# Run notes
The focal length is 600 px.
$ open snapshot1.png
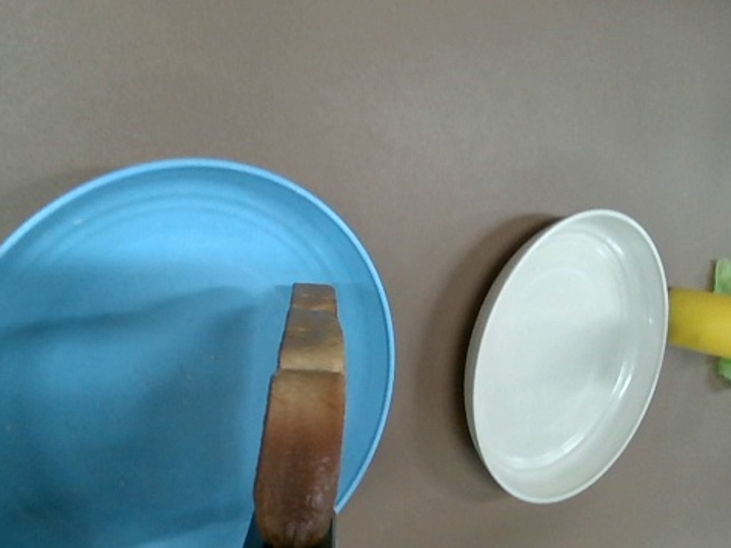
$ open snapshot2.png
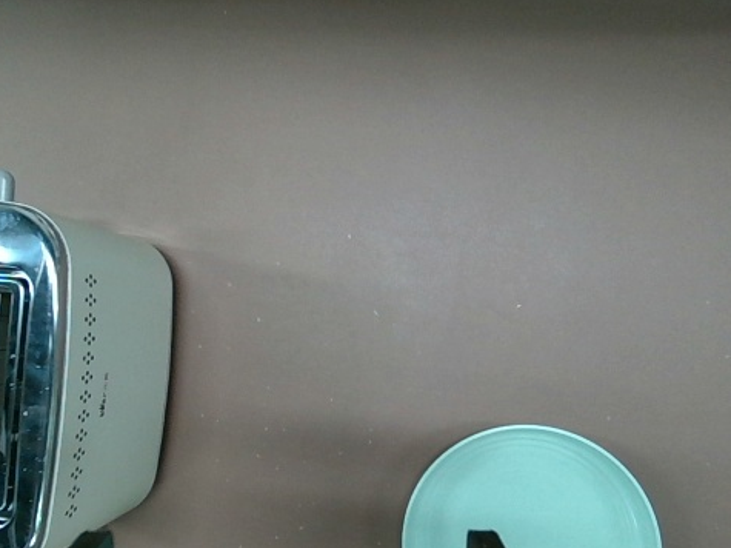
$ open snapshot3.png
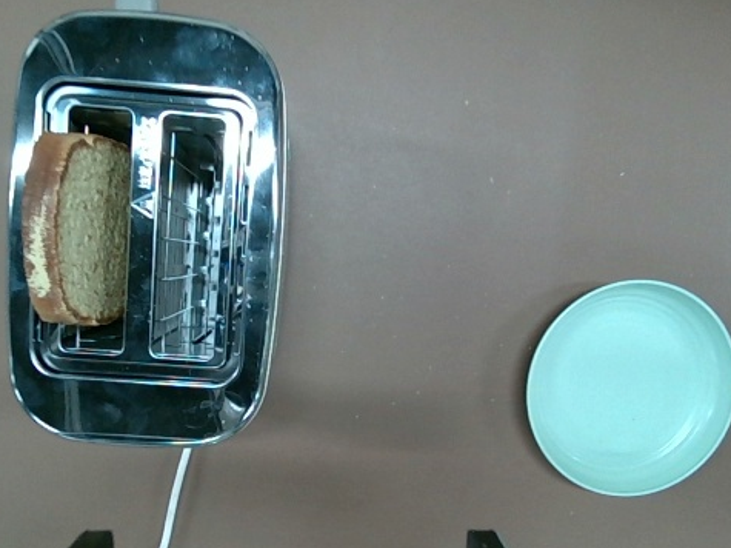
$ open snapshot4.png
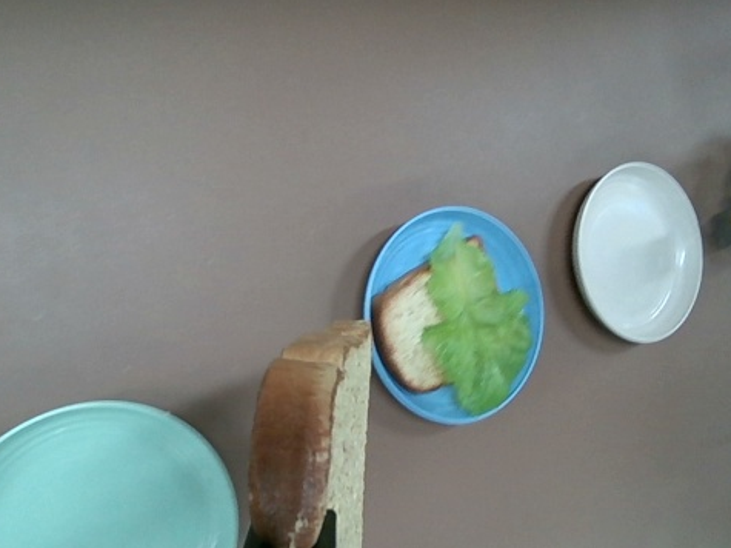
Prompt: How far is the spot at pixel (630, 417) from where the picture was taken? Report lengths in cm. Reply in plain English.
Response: I'd say 68.5 centimeters.

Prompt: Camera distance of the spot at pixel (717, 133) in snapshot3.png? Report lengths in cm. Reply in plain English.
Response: About 57.0 centimeters.

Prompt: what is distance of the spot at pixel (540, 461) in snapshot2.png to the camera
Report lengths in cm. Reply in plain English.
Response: Close to 48.6 centimeters.

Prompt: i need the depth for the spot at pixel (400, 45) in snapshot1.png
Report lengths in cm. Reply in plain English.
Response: Close to 31.6 centimeters.

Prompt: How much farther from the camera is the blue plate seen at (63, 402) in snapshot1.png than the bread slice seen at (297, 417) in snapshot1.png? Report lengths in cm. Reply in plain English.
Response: Roughly 9.3 centimeters.

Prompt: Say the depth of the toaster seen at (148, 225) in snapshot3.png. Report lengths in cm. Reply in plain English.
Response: Estimated at 33.4 centimeters.

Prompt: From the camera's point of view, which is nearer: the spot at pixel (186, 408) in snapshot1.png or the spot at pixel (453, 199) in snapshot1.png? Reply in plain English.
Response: The nearer one is the spot at pixel (186, 408) in snapshot1.png.

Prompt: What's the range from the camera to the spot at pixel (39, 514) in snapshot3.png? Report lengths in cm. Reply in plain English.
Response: Somewhere near 50.4 centimeters.

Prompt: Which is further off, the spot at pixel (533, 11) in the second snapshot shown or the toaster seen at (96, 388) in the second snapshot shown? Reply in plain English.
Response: I'd go with the spot at pixel (533, 11) in the second snapshot shown.

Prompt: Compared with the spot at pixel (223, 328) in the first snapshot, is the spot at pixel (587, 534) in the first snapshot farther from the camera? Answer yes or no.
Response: yes

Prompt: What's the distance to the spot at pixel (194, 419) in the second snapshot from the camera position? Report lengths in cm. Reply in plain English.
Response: Close to 53.0 centimeters.

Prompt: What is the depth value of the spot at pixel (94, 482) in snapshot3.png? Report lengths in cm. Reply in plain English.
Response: Maybe 50.9 centimeters.

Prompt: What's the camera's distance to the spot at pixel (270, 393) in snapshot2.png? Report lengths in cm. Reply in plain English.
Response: It's about 52.5 centimeters away.

